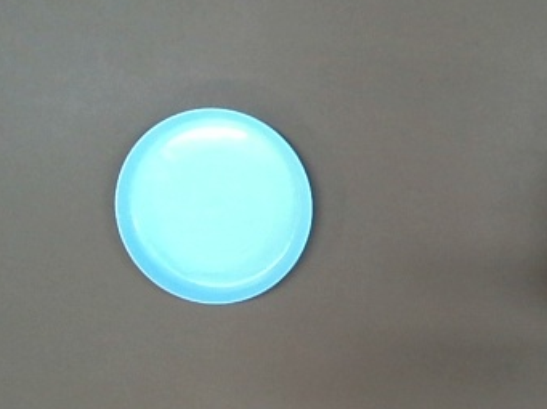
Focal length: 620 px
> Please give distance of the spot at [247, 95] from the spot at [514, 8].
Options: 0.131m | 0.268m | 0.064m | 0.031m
0.268m
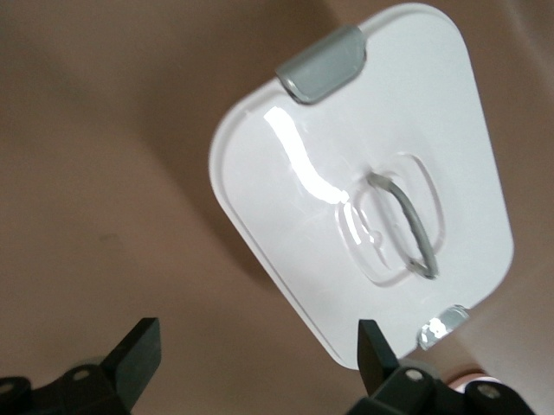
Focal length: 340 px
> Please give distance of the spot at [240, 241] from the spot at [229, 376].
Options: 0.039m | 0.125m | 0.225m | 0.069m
0.225m
